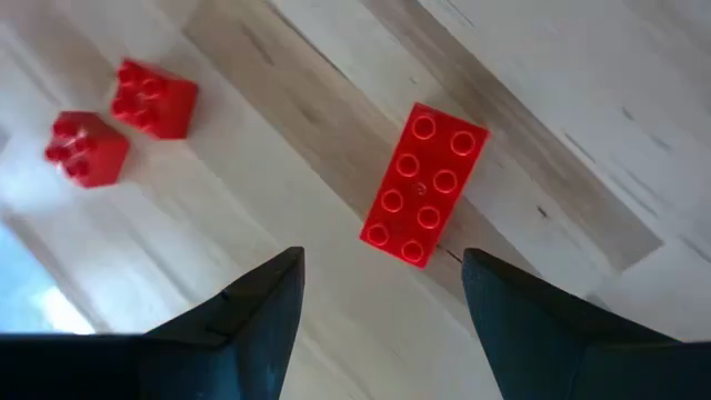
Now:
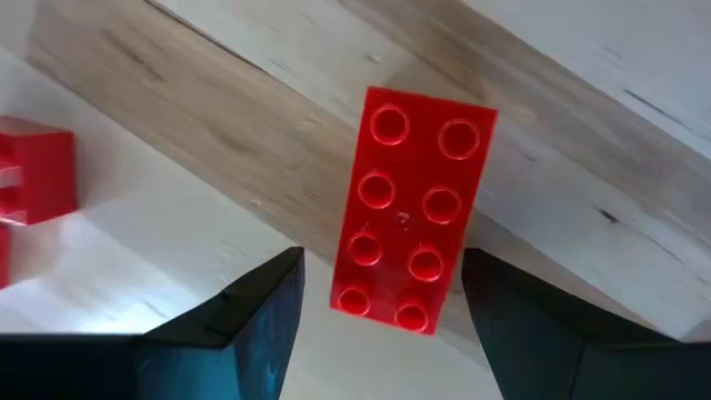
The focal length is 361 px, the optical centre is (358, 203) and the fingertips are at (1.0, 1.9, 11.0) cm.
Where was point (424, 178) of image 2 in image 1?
[438, 162]
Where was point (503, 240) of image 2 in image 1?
[475, 217]
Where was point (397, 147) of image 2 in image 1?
[425, 141]
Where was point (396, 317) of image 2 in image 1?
[402, 250]
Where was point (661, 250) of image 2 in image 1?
[571, 241]
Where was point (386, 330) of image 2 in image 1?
[392, 261]
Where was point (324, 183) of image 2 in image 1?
[363, 153]
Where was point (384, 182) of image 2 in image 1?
[413, 161]
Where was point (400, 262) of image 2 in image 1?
[412, 213]
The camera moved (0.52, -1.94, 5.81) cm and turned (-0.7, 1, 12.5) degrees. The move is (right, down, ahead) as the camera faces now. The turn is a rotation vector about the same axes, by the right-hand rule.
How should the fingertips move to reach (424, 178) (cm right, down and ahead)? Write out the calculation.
In image 1: (438, 162)
Lens distortion: small
Without the rotation = (438, 162) rotated by (0.7, -1, -12.5) degrees = (420, 142)
Disparity in y = 142 - 178 = -36 px
Pixels from centre = 142 - 203 = -61 px
Depth = (focal length · move down - pixels from centre · move ahead) / disparity = (361 · (-1.94) - (-61) · 5.81) / (-36) = (-700.34 - (-354.41)) / (-36) = -345.93 / (-36) = 9.6 cm
Right of the camera = (x - centre x) · depth / focal length = (424 - 358) · 9.6 / 361 = 1.8 cm
Down from the camera = (y - centre y) · depth / focal length = (178 - 203) · 9.6 / 361 = -0.7 cm
From the fingertips = (right, down, depth) - fingertips = (1.8, -0.7, 9.6) - (1.0, 1.9, 11.0) = (0.8, -2.6, -1.4) cm
Between the fingers? no
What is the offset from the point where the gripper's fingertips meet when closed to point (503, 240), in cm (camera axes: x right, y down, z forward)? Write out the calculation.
In image 1: (475, 217)
Lens distortion: small
Without the rotation = (475, 217) rotated by (0.7, -1, -12.5) degrees = (468, 188)
Disparity in y = 188 - 240 = -52 px
Pixels from centre = 188 - 203 = -15 px
Depth = (focal length · move down - pixels from centre · move ahead) / disparity = (361 · (-1.94) - (-15) · 5.81) / (-52) = (-700.34 - (-87.15)) / (-52) = -613.19 / (-52) = 11.8 cm
Right of the camera = (x - centre x) · depth / focal length = (503 - 358) · 11.8 / 361 = 4.7 cm
Down from the camera = (y - centre y) · depth / focal length = (240 - 203) · 11.8 / 361 = 1.2 cm
From the fingertips = (right, down, depth) - fingertips = (4.7, 1.2, 11.8) - (1.0, 1.9, 11.0) = (3.7, -0.7, 0.8) cm
Between the fingers? maybe
